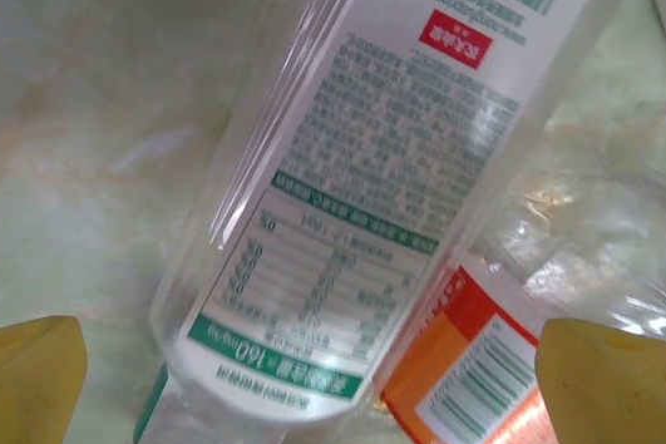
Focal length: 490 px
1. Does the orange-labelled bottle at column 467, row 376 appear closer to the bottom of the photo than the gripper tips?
yes
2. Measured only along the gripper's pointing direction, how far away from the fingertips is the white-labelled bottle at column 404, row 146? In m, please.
about 0.014 m
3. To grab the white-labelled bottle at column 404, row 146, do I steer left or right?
right
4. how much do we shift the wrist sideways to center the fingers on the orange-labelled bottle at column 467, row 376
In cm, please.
right 4.0 cm
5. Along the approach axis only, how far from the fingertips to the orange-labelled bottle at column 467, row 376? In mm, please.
about 13 mm
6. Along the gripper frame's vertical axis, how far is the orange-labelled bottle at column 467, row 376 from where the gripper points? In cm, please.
down 3.6 cm
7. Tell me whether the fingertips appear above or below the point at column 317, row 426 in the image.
above
